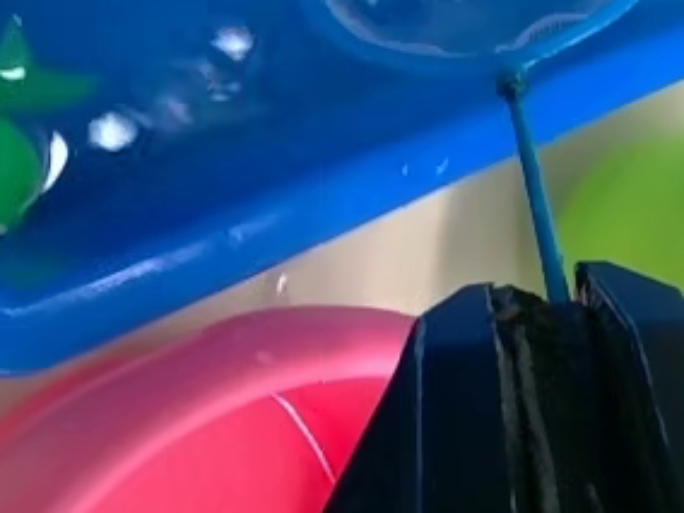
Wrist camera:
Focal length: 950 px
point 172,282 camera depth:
5.7 in.
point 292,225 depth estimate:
5.9 in.
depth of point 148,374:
6.3 in.
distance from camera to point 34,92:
7.1 in.
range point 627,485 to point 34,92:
5.8 in.
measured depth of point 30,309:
5.5 in.
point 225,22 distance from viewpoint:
7.8 in.
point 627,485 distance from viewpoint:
2.5 in.
